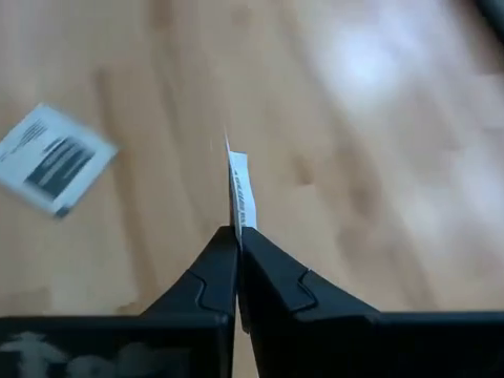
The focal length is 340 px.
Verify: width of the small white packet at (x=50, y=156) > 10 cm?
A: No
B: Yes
A
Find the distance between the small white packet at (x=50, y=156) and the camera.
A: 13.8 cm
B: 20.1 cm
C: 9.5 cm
B
